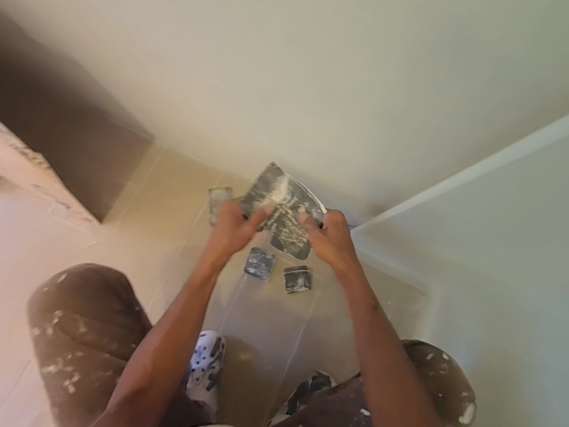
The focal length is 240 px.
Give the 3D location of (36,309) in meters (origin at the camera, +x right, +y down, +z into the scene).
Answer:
(-0.347, 0.134, 0.337)

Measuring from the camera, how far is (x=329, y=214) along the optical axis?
39.6 centimetres

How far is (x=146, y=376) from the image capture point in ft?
1.078

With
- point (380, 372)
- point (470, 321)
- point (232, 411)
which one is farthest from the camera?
point (232, 411)

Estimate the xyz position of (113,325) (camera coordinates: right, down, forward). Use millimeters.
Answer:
(-261, 170, 367)

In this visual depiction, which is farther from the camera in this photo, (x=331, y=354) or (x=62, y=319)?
(x=331, y=354)

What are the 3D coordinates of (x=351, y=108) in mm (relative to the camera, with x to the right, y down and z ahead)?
(196, -305, 700)

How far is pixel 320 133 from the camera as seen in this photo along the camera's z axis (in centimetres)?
73.4

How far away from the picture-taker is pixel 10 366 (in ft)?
2.130

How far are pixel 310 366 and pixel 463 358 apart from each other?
340mm

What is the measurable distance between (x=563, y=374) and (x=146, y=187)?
0.928 metres

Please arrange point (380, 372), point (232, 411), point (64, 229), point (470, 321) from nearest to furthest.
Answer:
point (380, 372) → point (470, 321) → point (232, 411) → point (64, 229)

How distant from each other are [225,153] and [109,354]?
0.563 metres

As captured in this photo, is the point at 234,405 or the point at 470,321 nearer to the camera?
the point at 470,321

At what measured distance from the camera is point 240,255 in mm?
682

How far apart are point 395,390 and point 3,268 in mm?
1046

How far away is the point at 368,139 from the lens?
705mm

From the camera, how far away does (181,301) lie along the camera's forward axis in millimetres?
372

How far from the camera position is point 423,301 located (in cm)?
64.6

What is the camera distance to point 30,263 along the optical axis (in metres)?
0.706

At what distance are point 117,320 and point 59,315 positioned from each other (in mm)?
71

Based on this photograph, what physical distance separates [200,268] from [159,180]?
489mm

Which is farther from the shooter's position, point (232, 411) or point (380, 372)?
point (232, 411)
